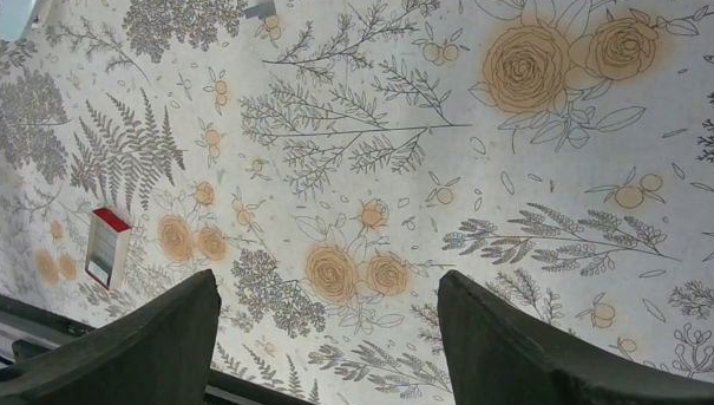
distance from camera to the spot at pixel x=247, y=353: 15.7 in
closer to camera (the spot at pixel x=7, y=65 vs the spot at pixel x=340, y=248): The spot at pixel x=340, y=248
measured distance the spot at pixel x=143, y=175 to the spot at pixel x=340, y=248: 7.4 in
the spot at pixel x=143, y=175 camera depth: 16.0 in
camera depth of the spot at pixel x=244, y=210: 14.3 in
